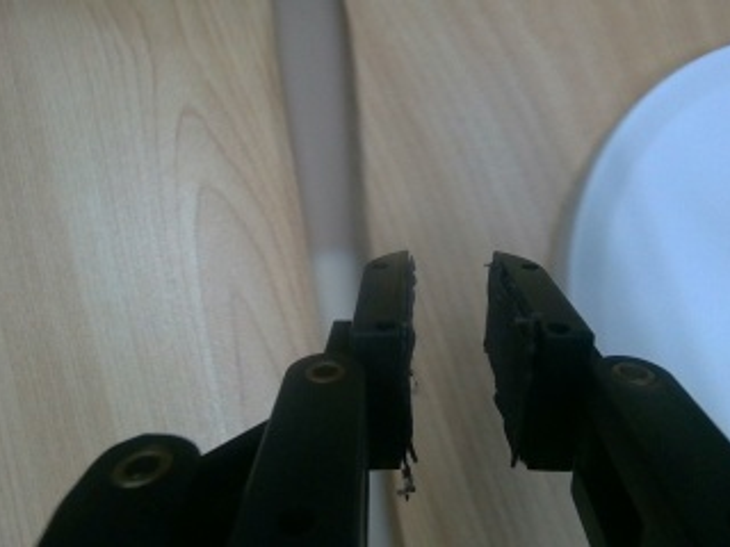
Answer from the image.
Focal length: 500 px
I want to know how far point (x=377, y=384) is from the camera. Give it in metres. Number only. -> 0.077
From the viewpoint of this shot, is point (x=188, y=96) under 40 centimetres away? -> Yes.
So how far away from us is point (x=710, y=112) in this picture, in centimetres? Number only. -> 16.9
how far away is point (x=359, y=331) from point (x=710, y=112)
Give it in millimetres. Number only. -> 169
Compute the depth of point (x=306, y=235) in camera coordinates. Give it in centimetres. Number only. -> 17.0
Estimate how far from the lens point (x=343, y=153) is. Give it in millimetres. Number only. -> 174
